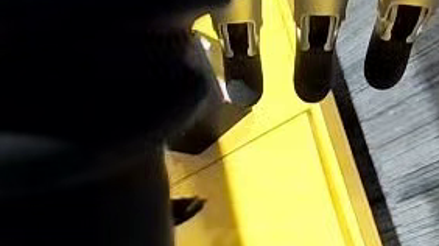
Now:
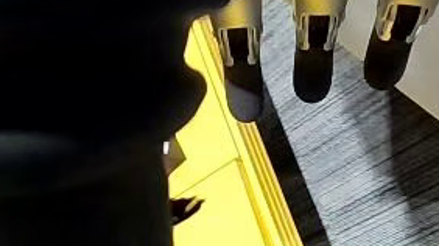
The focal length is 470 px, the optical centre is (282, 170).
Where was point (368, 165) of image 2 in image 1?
[438, 132]
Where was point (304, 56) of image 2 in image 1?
on the gripper
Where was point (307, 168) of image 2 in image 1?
[371, 133]
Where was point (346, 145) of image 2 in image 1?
[414, 110]
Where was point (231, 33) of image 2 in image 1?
on the gripper
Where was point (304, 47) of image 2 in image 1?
on the gripper
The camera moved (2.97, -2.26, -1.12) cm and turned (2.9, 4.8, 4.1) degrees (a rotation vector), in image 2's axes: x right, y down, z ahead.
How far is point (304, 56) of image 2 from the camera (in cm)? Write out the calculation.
Match in image 1: it moves with the camera, so can't triangulate
Estimated depth ≈ 16.8 cm
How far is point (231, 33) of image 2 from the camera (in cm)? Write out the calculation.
Match in image 1: it moves with the camera, so can't triangulate
Estimated depth ≈ 15.5 cm
